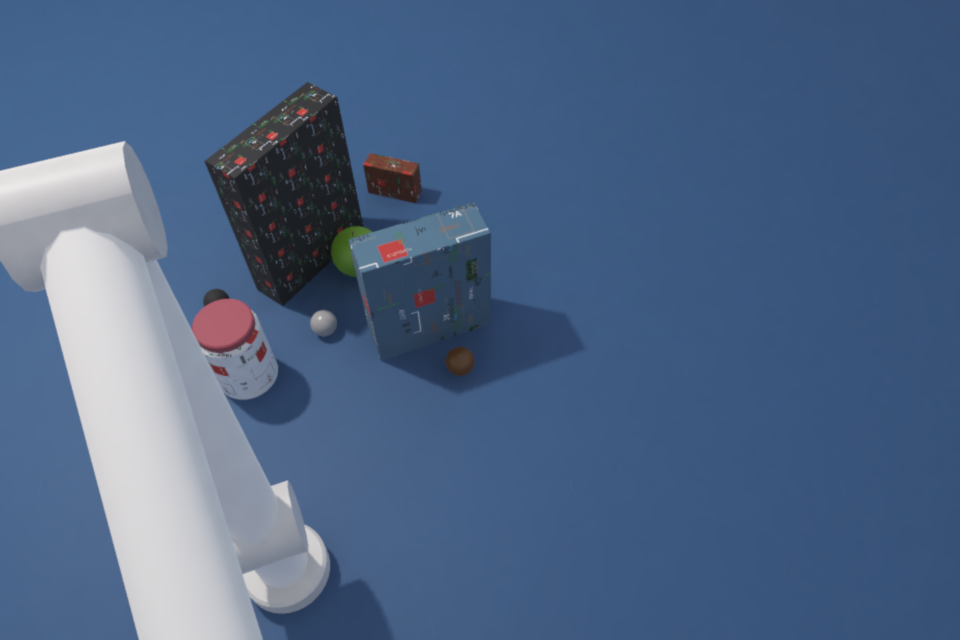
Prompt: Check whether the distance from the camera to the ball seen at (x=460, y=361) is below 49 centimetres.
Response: no

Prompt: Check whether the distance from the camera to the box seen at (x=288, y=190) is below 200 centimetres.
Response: yes

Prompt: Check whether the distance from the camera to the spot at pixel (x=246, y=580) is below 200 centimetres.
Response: yes

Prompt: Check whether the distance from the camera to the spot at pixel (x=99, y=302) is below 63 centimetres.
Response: yes

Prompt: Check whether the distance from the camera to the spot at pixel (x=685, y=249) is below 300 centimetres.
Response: yes

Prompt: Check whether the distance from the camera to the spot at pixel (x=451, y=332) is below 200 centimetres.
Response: yes

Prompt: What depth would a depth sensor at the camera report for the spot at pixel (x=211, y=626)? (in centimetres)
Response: 42.3 centimetres

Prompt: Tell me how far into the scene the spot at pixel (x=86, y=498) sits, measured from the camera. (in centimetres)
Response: 104.6 centimetres

